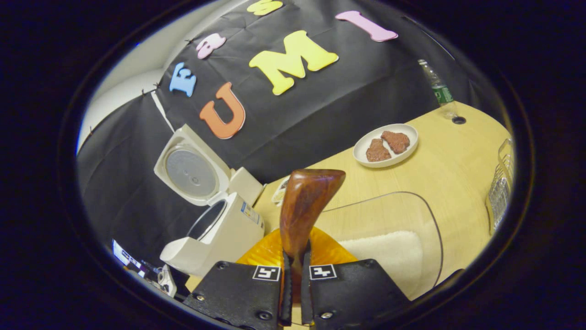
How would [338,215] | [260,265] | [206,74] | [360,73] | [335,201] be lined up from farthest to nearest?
[206,74]
[360,73]
[335,201]
[338,215]
[260,265]

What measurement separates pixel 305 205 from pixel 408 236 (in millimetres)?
188

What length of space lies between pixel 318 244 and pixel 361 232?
0.535 feet

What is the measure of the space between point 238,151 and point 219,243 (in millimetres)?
639

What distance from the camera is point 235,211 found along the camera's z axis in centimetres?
27.9

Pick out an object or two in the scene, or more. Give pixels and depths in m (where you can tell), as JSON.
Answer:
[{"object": "plastic bottle", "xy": [437, 87]}, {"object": "brown wooden spoon", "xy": [306, 201], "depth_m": 0.075}, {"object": "clear container", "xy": [425, 220]}, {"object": "wire holder", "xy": [500, 192]}]

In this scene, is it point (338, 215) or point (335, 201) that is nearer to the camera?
point (338, 215)

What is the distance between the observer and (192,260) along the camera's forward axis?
0.128 metres

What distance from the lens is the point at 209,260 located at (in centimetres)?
15.1

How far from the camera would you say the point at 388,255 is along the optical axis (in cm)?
13.1

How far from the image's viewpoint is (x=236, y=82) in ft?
1.863

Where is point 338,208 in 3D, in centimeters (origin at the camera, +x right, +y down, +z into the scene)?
(10.4, 10.3, 31.2)

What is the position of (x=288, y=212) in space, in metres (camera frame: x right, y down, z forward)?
(-0.003, 0.028, 0.080)

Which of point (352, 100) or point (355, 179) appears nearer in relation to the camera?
point (355, 179)

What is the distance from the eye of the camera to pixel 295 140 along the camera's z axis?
2.153ft

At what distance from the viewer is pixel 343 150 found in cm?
61.8

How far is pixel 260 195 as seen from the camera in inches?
26.19

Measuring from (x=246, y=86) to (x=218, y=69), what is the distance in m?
0.244
